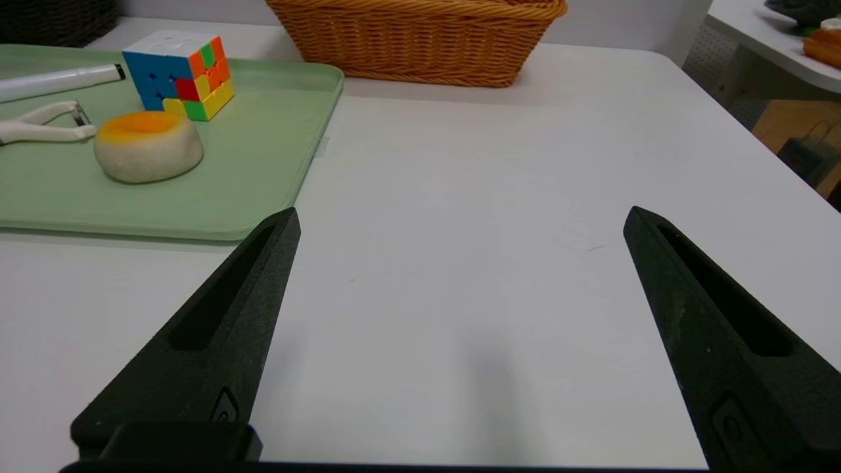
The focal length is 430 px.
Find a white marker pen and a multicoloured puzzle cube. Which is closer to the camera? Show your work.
White marker pen: pixel (30, 86), depth ≈ 36.7 cm
Multicoloured puzzle cube: pixel (176, 61), depth ≈ 32.7 cm
Depths: 32.7 < 36.7
Closer: multicoloured puzzle cube
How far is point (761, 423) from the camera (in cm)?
6.6
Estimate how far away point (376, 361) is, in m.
0.20
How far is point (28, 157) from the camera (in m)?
0.30
